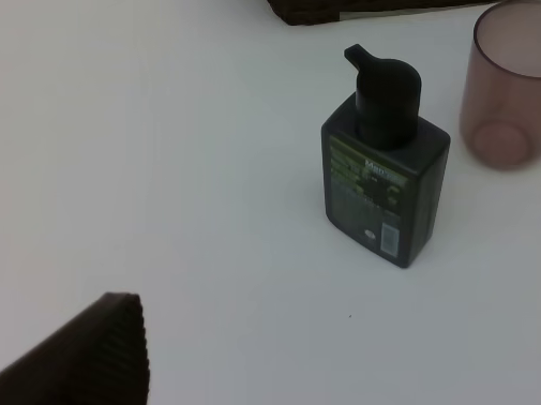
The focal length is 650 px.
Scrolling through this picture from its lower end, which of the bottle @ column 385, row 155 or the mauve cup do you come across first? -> The bottle.
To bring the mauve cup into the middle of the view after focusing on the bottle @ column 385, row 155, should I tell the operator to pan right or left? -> Right.
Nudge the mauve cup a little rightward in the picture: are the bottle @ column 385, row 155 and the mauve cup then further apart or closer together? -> Further apart.
